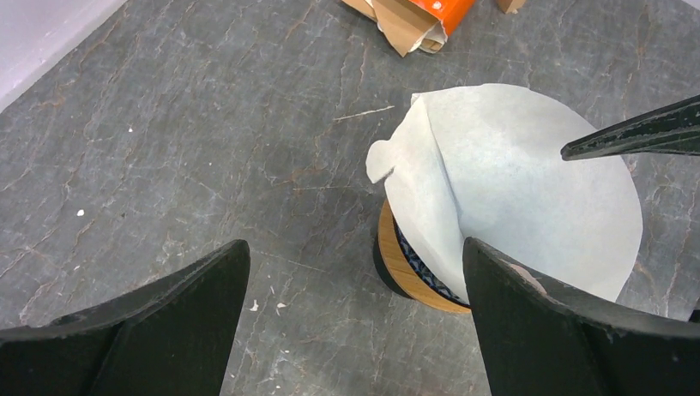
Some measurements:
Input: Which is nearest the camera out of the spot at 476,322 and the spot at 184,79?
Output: The spot at 476,322.
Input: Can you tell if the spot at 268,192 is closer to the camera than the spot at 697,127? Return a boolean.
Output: False
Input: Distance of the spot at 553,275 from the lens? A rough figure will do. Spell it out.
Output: Sixteen centimetres.
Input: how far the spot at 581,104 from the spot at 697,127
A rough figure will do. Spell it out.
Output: Thirty-six centimetres.
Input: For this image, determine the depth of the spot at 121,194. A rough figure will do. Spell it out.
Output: Thirty-eight centimetres.
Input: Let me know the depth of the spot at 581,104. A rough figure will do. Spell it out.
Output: Forty-two centimetres.
